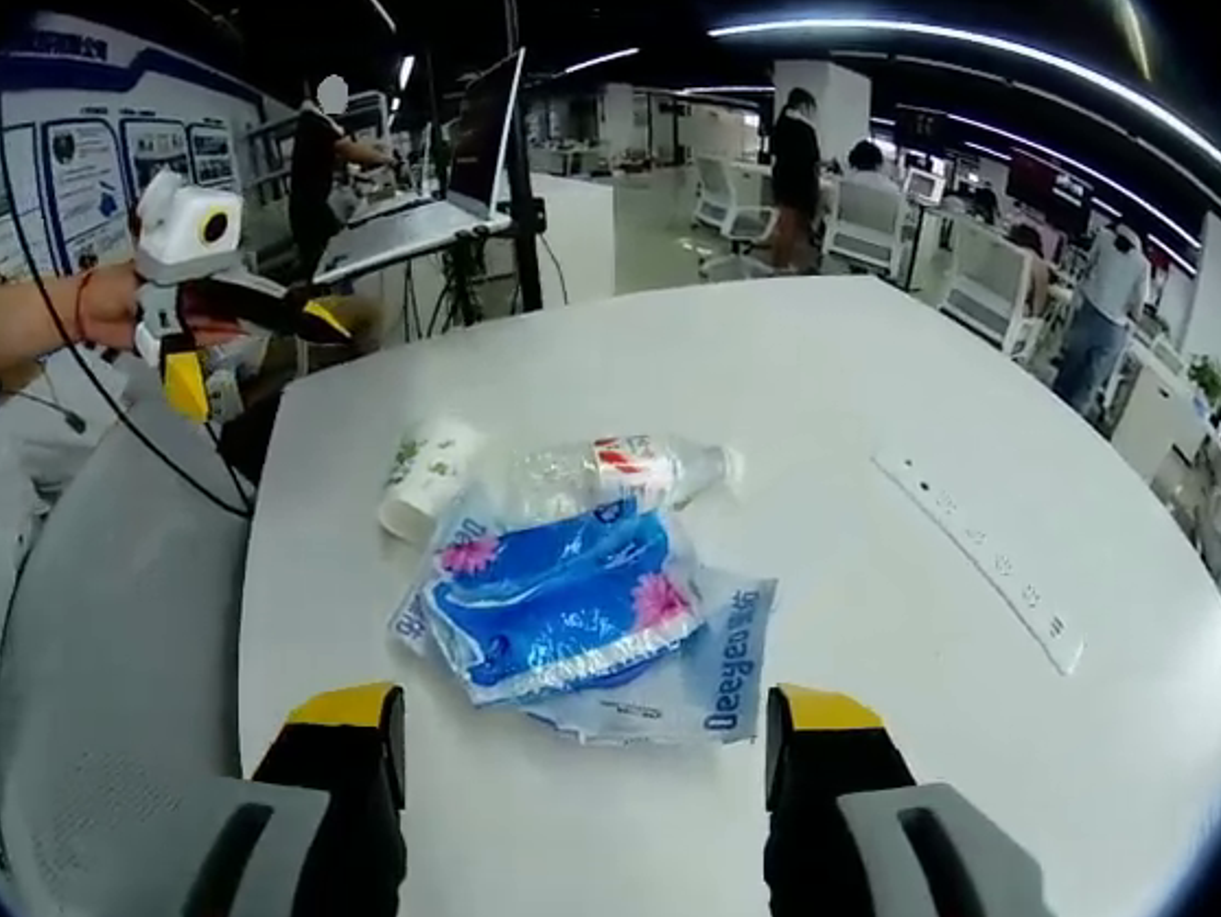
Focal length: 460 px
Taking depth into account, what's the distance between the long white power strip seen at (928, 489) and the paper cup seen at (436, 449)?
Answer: 43.8 cm
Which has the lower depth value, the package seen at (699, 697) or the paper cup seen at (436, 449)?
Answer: the package
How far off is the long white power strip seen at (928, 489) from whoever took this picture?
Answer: 34.6 cm
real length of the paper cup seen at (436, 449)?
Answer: 9.9 cm
